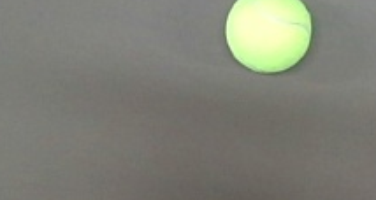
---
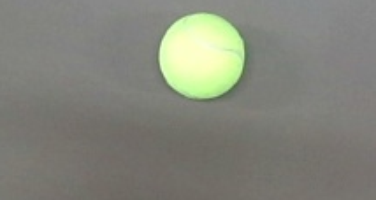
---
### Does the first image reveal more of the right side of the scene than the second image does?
no

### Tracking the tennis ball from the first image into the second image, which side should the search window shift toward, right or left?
left

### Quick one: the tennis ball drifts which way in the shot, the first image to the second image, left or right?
left

